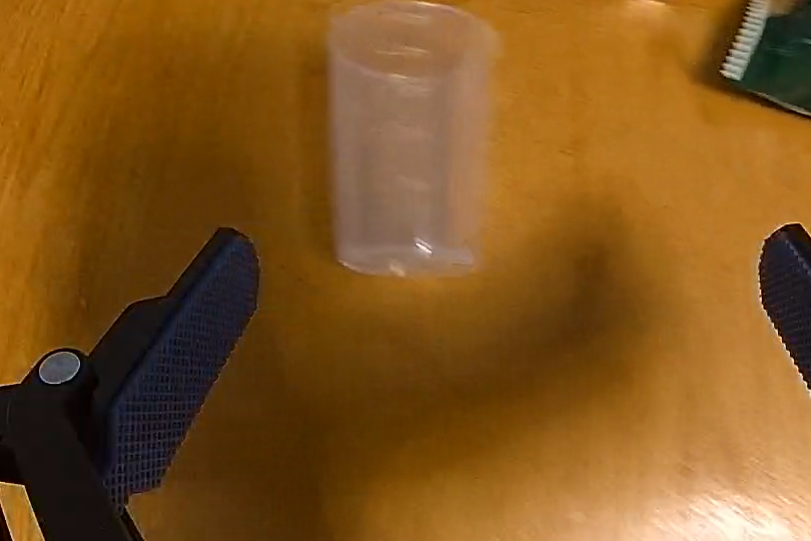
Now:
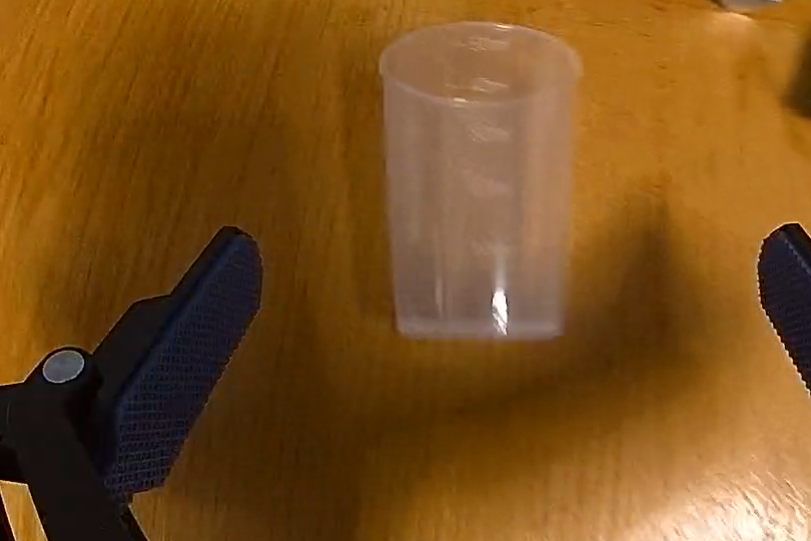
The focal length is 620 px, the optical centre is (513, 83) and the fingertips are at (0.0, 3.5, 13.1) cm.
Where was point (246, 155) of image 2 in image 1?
[216, 142]
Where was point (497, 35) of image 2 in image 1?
[424, 12]
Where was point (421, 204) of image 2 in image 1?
[359, 171]
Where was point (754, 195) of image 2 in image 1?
[665, 161]
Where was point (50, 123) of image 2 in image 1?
[45, 109]
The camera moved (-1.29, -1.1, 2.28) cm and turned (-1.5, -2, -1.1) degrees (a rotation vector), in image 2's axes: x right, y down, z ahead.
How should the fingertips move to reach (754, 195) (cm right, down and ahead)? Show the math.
Same point in image 1: (665, 161)
Lens distortion: too large to triangulate
Estimated depth ≈ 14.7 cm
Right of the camera ≈ 6.1 cm
Down from the camera ≈ 2.8 cm
Offset = (right, down, depth) - fingertips = (6.1, 2.8, 14.7) - (0.0, 3.5, 13.1) = (6.1, -0.7, 1.6) cm
Would the fingertips close on that exact spot? no
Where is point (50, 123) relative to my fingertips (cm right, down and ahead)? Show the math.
Same point in image 1: (45, 109)
Lens distortion: too large to triangulate
Estimated depth ≈ 13.8 cm
Right of the camera ≈ -13.0 cm
Down from the camera ≈ 1.1 cm
Offset = (right, down, depth) - fingertips = (-13.0, 1.1, 13.8) - (0.0, 3.5, 13.1) = (-13.0, -2.4, 0.7) cm
Would the fingertips close on that exact spot? no
